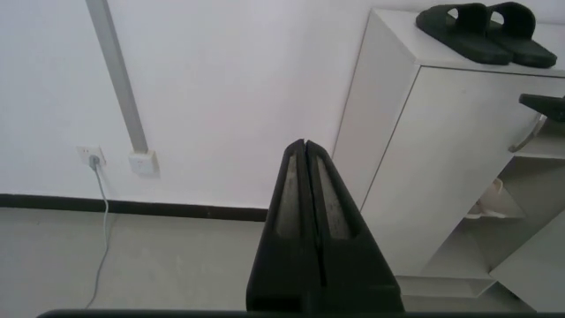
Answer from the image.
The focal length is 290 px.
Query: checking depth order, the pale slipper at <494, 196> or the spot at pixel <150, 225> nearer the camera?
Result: the pale slipper at <494, 196>
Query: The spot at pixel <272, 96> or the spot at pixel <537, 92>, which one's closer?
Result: the spot at pixel <537, 92>
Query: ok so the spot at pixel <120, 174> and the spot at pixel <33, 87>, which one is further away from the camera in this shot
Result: the spot at pixel <120, 174>
